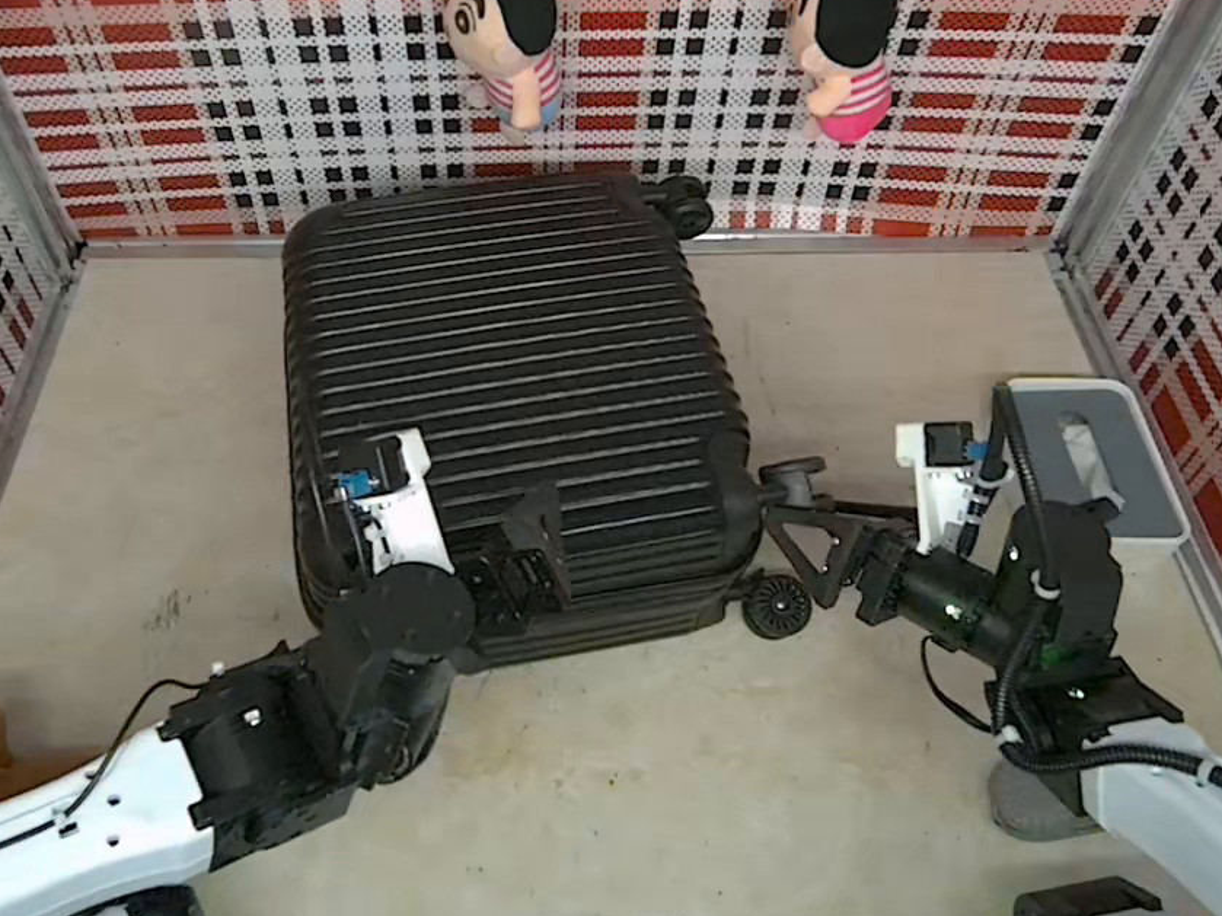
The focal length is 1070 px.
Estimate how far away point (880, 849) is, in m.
0.821
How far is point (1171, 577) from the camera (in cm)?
97.3
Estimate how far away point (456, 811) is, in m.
0.845
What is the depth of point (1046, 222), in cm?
125.8
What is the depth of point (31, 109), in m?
1.130
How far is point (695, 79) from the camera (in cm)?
113.4
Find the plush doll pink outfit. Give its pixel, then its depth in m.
(845, 12), 0.957 m
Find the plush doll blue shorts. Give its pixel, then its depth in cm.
(504, 9), 93.0 cm
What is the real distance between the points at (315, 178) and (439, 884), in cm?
75.7
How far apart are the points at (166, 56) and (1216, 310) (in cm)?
107.2
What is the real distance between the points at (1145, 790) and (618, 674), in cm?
41.2
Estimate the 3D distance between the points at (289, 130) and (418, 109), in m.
0.147
